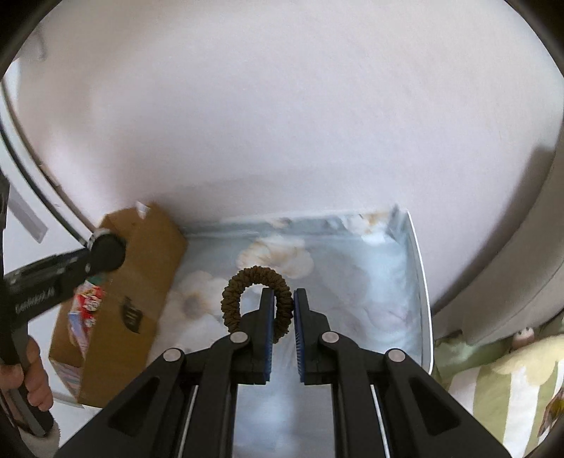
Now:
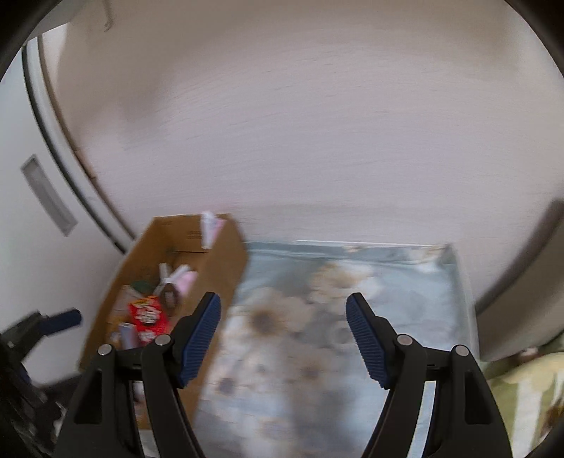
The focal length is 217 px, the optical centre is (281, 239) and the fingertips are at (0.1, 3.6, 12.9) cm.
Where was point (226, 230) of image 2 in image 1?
[151, 220]
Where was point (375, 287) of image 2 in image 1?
[307, 264]
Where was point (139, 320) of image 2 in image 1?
[86, 309]
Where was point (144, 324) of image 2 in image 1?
[89, 312]
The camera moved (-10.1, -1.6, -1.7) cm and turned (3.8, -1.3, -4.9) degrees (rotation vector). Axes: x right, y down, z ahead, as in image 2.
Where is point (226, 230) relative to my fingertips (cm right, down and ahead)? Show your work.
In image 1: (151, 220)
Lens distortion: too large to triangulate
Depth ≈ 30.4 cm
Right of the camera ≈ -7.9 cm
Down from the camera ≈ -1.3 cm
Offset = (right, down, depth) − fingertips = (-7.9, -1.3, 30.4) − (0.1, 3.6, 12.9) = (-8.0, -4.9, 17.5) cm
Between the fingers? no
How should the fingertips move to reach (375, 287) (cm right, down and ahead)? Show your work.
In image 1: (307, 264)
Lens distortion: too large to triangulate
Depth ≈ 29.0 cm
Right of the camera ≈ 13.8 cm
Down from the camera ≈ 7.0 cm
Offset = (right, down, depth) − fingertips = (13.8, 7.0, 29.0) − (0.1, 3.6, 12.9) = (13.7, 3.4, 16.1) cm
Between the fingers? no
